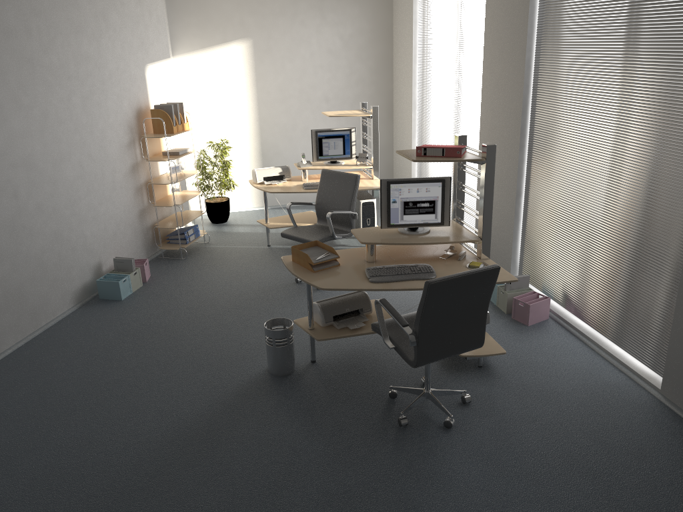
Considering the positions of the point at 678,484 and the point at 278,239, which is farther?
the point at 278,239

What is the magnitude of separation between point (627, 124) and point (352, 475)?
2.91m

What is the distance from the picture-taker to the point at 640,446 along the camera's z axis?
3431mm

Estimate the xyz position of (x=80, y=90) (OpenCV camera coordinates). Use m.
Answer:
(-2.40, -1.52, 5.44)

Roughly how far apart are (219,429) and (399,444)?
1.13 m

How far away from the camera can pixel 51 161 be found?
5.13 meters

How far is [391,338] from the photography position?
3645 millimetres

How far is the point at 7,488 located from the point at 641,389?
3.95m

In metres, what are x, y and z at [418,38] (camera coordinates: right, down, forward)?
(0.98, -2.77, 7.53)

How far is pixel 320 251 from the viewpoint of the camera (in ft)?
14.4

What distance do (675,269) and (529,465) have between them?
157cm

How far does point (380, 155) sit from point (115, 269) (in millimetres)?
4346

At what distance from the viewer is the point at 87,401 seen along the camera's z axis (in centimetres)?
405

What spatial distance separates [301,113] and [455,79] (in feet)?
8.31

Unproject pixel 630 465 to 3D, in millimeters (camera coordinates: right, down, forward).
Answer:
(1607, 1162, 3288)

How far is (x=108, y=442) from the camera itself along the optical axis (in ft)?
11.9

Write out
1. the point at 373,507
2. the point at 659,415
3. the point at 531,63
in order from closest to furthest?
the point at 373,507 < the point at 659,415 < the point at 531,63

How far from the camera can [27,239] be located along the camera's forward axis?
4893 mm

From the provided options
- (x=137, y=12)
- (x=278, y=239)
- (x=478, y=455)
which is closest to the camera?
(x=478, y=455)

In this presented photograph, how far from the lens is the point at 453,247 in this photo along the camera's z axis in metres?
4.42

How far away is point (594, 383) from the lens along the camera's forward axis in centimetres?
407

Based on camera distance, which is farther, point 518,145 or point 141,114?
point 141,114

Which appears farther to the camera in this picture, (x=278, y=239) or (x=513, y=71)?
(x=278, y=239)
